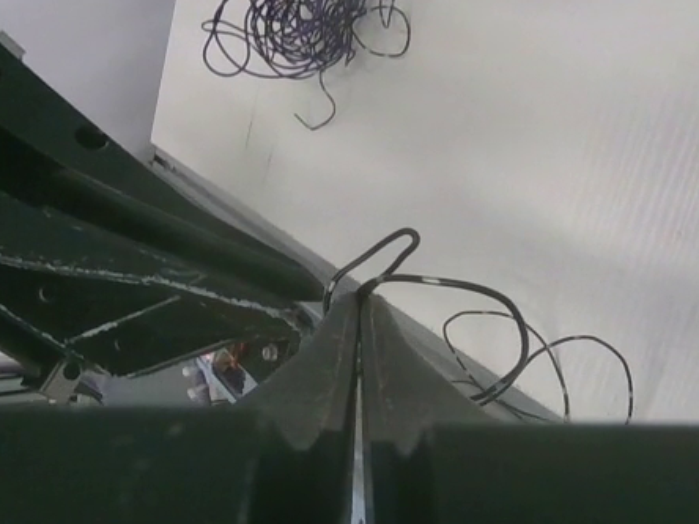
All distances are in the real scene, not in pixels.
**Question:** How far is it from the spot at column 476, row 398 over to the spot at column 299, row 416?
**Answer:** 28.1 centimetres

**Question:** the depth at the spot at column 605, row 203?
**Answer:** 28.3 centimetres

**Question:** What is the depth value of the spot at column 581, row 148?
**Answer:** 29.2 centimetres

**Question:** Which sits further from the lens, the spot at column 172, row 99 or the spot at column 576, row 162?
**Answer:** the spot at column 172, row 99

**Question:** Report the depth value at the spot at column 299, row 416.
**Answer:** 7.7 centimetres

**Question:** Guess how far the spot at column 258, row 11 is from the lens.
**Answer:** 42.1 centimetres

**Question:** Distance of the spot at column 258, row 11 relative to the spot at column 605, row 203?
**Answer:** 27.1 centimetres

